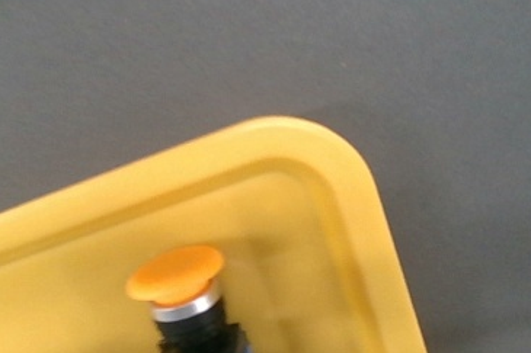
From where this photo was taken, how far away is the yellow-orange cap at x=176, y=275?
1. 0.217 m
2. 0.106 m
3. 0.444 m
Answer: 1. 0.217 m
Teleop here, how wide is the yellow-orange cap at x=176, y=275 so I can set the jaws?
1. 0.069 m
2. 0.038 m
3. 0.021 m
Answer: 2. 0.038 m
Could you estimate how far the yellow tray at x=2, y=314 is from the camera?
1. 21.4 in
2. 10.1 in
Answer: 2. 10.1 in
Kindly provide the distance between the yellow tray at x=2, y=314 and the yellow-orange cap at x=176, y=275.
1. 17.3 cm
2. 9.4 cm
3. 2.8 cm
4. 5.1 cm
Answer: 2. 9.4 cm
